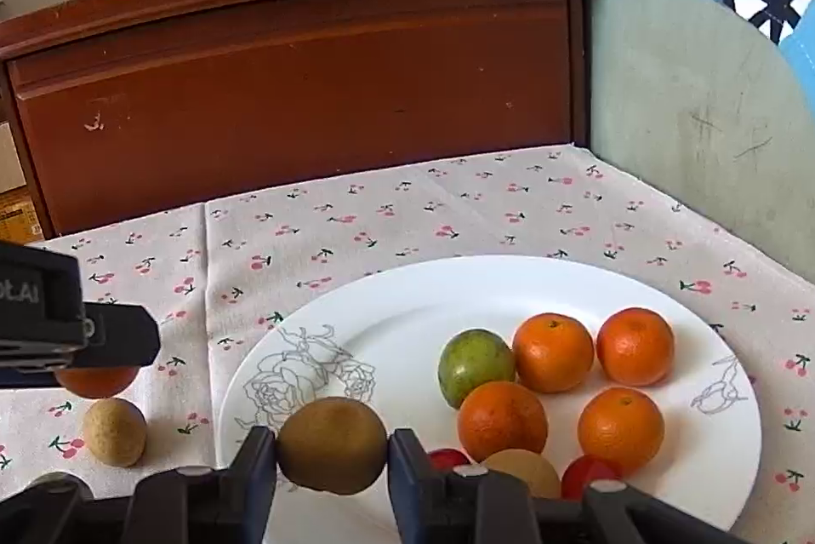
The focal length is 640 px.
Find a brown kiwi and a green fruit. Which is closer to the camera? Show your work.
Brown kiwi: at (331, 446), depth ~ 13.1 cm
Green fruit: at (475, 367), depth ~ 22.2 cm
Depths: 13.1 < 22.2
Closer: brown kiwi
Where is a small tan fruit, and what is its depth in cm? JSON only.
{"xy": [114, 433], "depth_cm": 23.1}
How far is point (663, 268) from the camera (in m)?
0.303
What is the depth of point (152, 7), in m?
0.395
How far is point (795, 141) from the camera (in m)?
0.247
